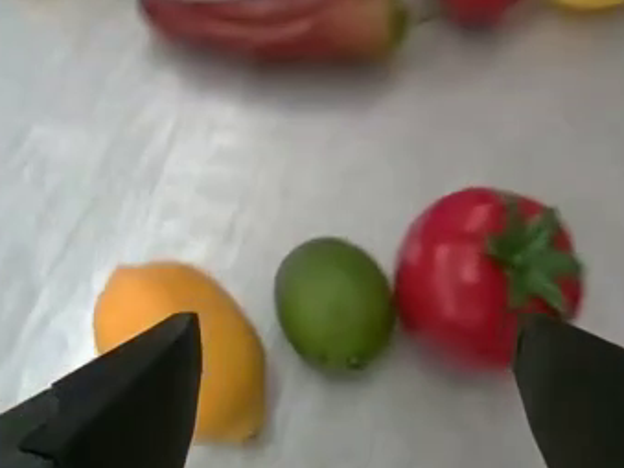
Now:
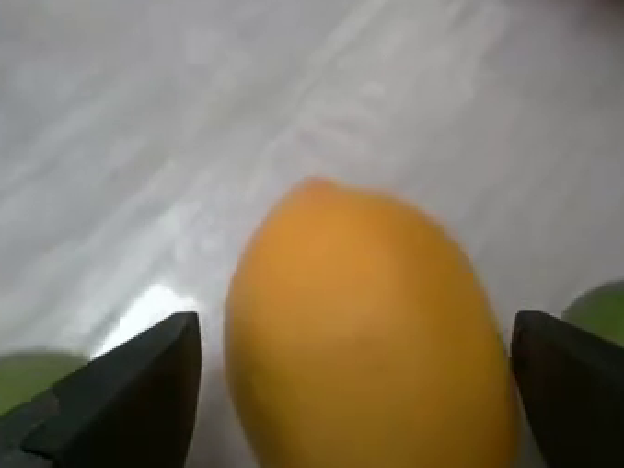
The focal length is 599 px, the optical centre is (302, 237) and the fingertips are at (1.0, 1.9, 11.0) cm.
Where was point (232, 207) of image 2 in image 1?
[88, 298]
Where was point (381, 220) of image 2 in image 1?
[160, 277]
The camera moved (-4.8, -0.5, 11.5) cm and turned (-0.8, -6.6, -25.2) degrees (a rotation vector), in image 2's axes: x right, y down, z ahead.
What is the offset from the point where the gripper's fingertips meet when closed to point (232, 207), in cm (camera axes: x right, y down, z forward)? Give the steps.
In image 1: (88, 298)
Lens distortion: small
Corrected for the turn = (88, 298) rotated by (0.8, 6.6, 25.2) degrees = (158, 209)
Parallax in x = 158 − 232 = -74 px
Pixels from centre = 158 − 302 = -144 px
Depth = (focal length × move right − pixels from centre × move ahead) ÷ parallax = (599 × (-4.8) − (-144) × 11.5) ÷ (-74) = (-2875.2 − (-1656)) ÷ (-74) = -1219.2 ÷ (-74) = 16.5 cm
Right of the camera = (x − centre x) × depth ÷ focal length = (232 − 302) × 16.5 ÷ 599 = -1.9 cm
Down from the camera = (y − centre y) × depth ÷ focal length = (207 − 237) × 16.5 ÷ 599 = -0.8 cm
From the fingertips = (right, down, depth) − fingertips = (-1.9, -0.8, 16.5) − (1.0, 1.9, 11.0) = (-2.9, -2.7, 5.5) cm
Would the fingertips close on that exact spot? no
